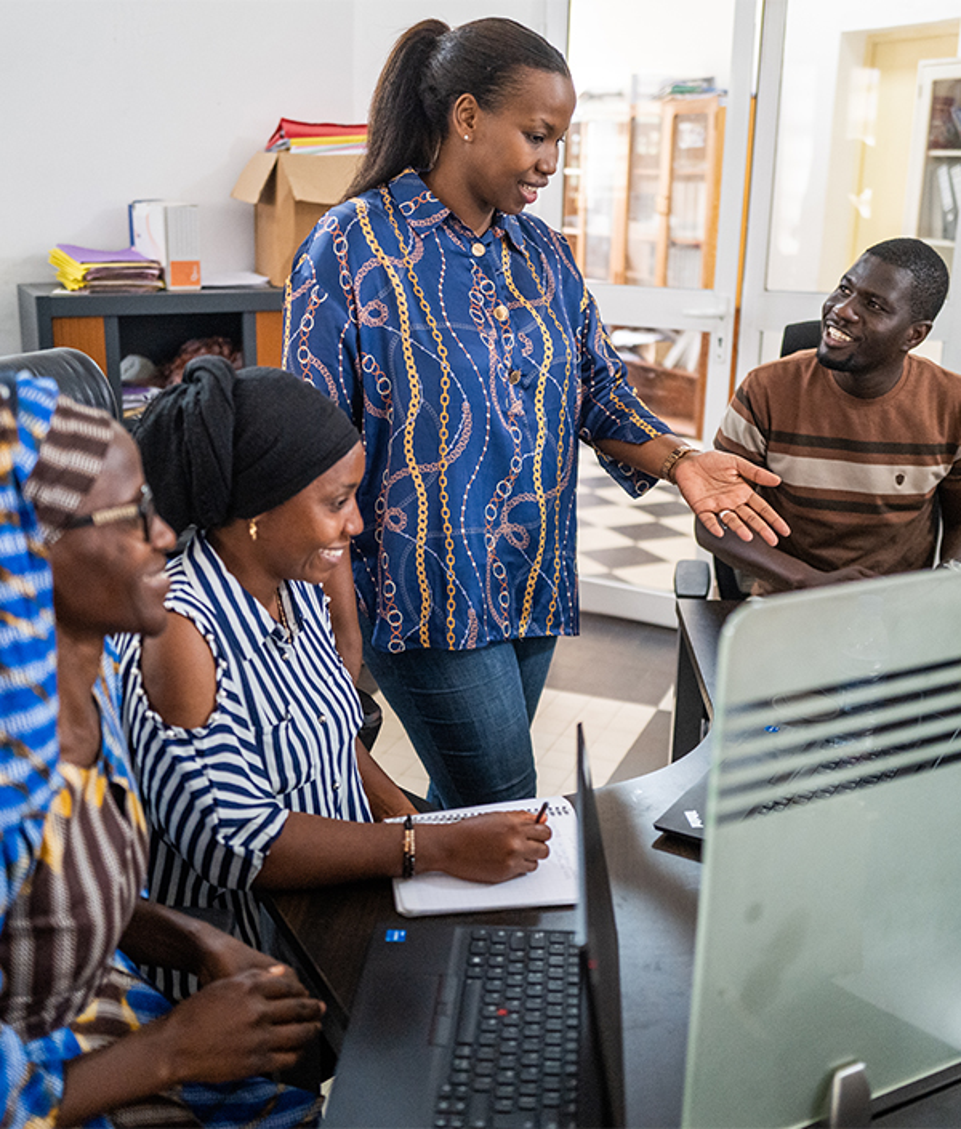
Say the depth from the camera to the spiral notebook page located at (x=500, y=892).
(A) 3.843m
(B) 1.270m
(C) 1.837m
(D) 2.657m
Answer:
C
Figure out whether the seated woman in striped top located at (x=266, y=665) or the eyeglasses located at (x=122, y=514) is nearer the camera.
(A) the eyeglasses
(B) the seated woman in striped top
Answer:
A
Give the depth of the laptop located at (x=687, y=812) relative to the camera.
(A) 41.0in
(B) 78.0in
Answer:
B
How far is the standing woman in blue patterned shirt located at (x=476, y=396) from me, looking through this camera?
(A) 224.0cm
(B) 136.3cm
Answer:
A
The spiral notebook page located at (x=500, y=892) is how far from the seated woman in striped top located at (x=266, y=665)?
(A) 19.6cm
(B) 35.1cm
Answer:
B
